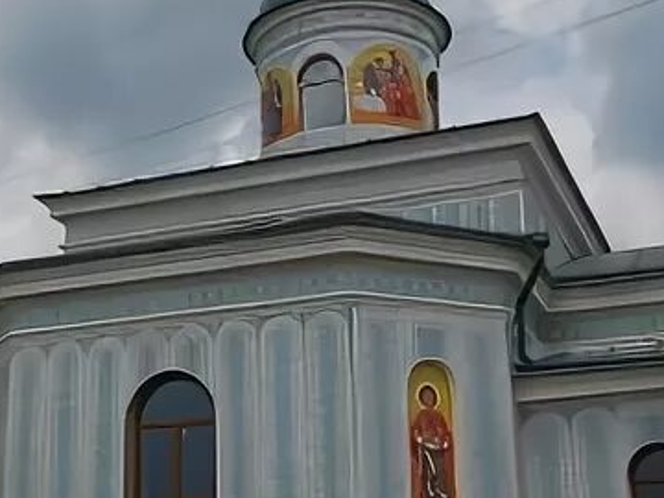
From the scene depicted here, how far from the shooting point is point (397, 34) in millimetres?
20556

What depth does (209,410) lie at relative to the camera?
14264 mm

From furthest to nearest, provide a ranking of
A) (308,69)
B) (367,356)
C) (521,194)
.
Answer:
(308,69)
(521,194)
(367,356)

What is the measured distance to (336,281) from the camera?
1409 centimetres

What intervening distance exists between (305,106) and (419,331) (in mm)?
6930

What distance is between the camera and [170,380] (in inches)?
573

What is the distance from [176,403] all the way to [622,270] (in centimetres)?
645

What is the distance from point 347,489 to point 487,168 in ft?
18.5

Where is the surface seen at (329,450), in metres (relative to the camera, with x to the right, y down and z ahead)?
(-0.03, 2.02, 13.59)

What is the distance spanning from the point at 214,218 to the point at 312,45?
3.48m

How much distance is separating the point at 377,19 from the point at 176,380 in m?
8.07

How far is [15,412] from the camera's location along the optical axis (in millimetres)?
14931

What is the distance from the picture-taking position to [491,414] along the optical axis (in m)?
14.3

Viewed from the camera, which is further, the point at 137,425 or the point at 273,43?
the point at 273,43

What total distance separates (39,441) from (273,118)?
7642 millimetres

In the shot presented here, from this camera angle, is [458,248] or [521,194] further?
[521,194]

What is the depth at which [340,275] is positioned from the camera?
14.1 metres

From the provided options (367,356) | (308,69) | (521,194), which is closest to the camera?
(367,356)

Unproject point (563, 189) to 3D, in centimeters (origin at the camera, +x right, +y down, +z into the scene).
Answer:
(317, -83, 1892)

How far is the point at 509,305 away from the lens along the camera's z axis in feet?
49.1

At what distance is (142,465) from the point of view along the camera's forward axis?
14338 millimetres

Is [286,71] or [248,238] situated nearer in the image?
[248,238]

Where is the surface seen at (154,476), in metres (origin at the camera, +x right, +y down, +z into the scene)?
(-1.89, 2.42, 14.25)
